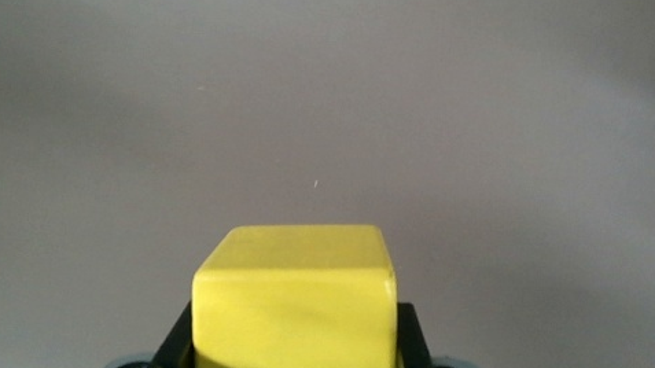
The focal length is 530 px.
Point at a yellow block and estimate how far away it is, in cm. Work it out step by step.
Location: (295, 301)
Endpoints: (194, 345), (394, 342)
Apparent span = sqrt((394 - 194)^2 + (345 - 342)^2) = 200 px
Real span: about 4.8 cm
Depth = focal length * real span / apparent span = 530 * 4.8 / 200 = 12.7 cm
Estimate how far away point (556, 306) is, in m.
0.46
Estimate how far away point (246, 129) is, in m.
0.46
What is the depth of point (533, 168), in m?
0.45
